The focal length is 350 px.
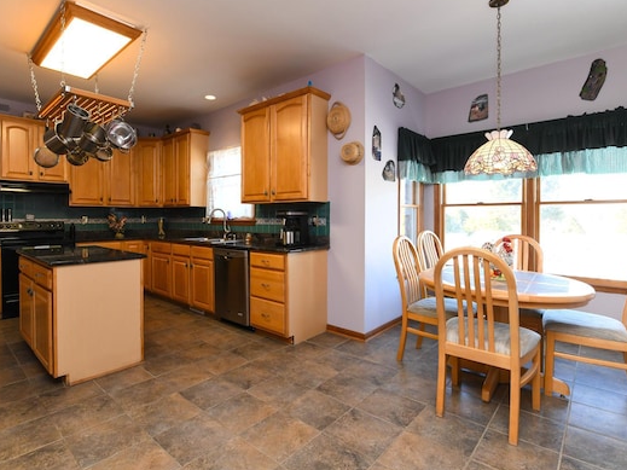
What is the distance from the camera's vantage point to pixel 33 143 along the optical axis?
4.09m

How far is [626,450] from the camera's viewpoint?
1.92 m

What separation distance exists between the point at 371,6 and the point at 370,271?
218cm

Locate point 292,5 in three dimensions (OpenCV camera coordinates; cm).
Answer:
(-15, -163, 247)

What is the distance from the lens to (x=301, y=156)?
3.34 metres

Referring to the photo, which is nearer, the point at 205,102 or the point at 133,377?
the point at 133,377

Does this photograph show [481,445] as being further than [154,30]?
No

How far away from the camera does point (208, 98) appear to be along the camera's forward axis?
4.34 m

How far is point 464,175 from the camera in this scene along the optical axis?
404 cm

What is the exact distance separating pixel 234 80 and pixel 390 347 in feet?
10.4

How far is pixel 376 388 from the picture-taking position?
2475mm

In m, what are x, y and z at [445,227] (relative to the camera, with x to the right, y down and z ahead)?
(1.56, -0.09, 4.36)

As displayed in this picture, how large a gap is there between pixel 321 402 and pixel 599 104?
3.53m

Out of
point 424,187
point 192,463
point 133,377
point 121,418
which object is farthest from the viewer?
point 424,187

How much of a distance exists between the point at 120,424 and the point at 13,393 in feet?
3.01

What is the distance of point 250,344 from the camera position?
10.6 feet

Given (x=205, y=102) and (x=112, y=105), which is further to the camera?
(x=205, y=102)

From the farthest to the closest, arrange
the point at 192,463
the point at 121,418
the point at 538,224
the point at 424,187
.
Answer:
the point at 424,187 > the point at 538,224 > the point at 121,418 > the point at 192,463

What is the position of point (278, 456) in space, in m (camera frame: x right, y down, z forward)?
(-0.18, 1.09, 1.75)

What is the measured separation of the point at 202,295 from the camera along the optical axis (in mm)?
4024

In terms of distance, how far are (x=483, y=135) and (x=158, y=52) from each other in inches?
132

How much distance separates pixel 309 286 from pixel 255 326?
685 mm

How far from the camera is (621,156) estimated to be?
3.20m
